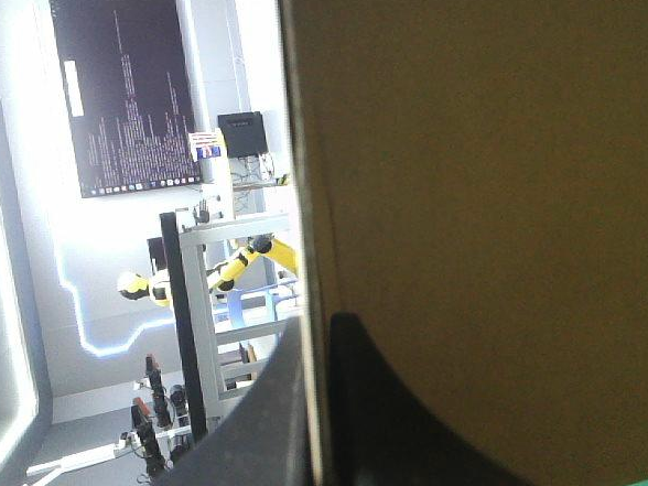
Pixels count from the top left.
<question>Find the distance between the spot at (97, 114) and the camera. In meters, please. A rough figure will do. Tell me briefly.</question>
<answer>It's roughly 4.4 meters from the lens.</answer>
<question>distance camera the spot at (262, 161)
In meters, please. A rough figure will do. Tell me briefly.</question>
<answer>It's about 4.1 meters away.</answer>
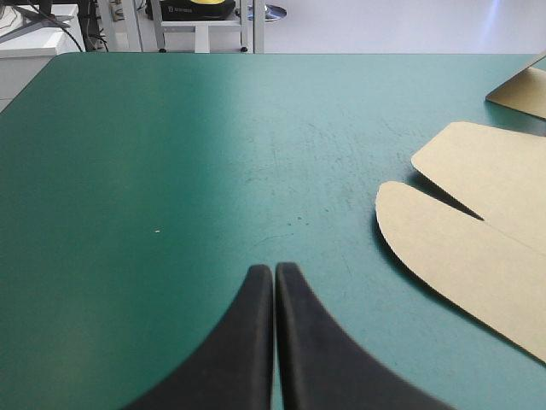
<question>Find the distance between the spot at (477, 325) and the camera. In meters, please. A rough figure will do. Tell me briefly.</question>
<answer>It's roughly 0.3 meters from the lens.</answer>
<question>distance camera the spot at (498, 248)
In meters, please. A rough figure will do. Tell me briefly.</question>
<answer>It's about 0.4 meters away.</answer>
